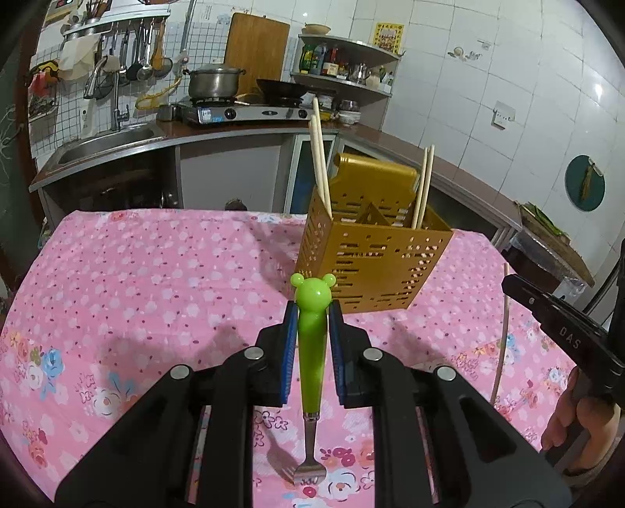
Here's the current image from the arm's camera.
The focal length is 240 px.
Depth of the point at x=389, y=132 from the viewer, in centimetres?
The point at x=389, y=132 sits about 163.3 centimetres away.
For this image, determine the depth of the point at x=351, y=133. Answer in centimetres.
I'd say 127.4 centimetres.
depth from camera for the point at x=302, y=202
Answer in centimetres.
The depth is 148.3 centimetres.
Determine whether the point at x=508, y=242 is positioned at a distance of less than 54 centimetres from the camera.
No.
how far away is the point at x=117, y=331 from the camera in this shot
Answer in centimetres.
Looks like 18.8 centimetres.
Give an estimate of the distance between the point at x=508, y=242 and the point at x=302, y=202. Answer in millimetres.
Around 1178 millimetres, point to point.
